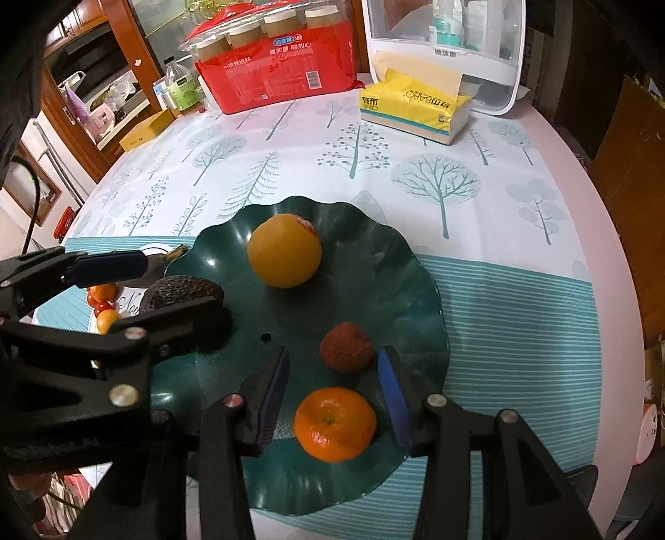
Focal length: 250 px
Could you check if the dark avocado is to the left or right of the dark green wavy plate near [398, 290] in this image?
Left.

Would a finger opening of 45 millimeters be too small for the lychee? Return a boolean.
False

Taking the yellow tissue pack as the reference, is the mandarin farther or closer from the camera's point of view?
Closer.

